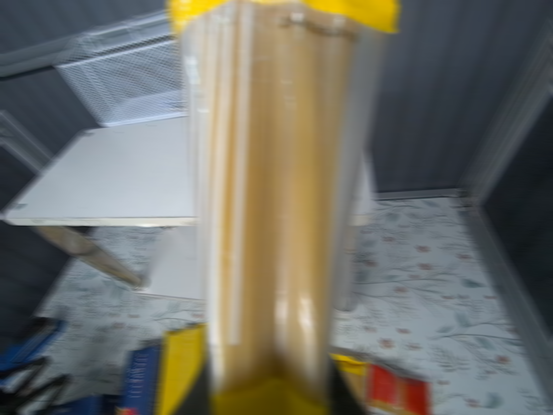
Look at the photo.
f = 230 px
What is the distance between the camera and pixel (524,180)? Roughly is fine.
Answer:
~0.46 meters
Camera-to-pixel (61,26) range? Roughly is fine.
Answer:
~0.43 meters
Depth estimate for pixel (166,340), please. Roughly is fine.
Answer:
~0.50 meters
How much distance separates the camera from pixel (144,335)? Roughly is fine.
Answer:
~0.54 meters
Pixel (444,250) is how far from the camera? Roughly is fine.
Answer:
~0.52 meters
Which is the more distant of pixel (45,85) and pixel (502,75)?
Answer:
pixel (45,85)
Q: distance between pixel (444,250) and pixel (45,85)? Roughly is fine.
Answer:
~0.97 meters
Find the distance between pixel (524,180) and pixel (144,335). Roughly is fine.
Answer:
~0.86 meters
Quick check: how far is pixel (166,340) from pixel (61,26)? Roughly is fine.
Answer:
~0.62 meters
